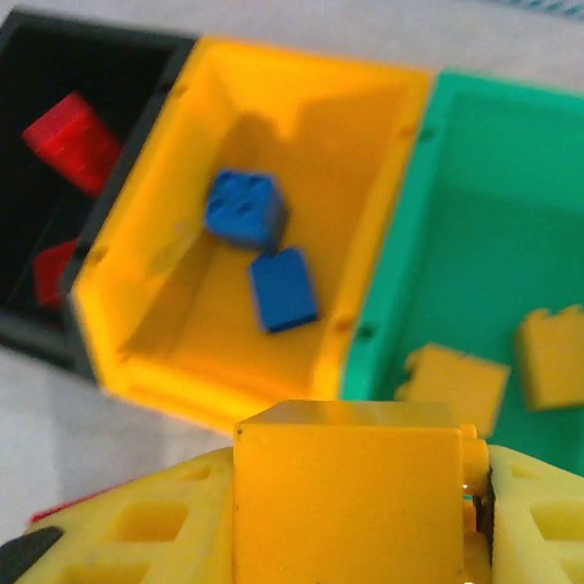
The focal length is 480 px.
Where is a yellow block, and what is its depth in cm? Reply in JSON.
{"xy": [350, 488], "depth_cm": 7.0}
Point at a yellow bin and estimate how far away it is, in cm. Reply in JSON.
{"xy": [176, 341], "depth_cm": 26.9}
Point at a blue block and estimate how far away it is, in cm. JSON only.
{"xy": [285, 298], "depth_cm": 25.4}
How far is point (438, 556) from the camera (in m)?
0.07
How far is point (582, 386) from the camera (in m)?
0.21
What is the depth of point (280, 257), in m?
0.26
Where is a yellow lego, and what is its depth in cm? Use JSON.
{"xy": [561, 348], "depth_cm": 21.2}
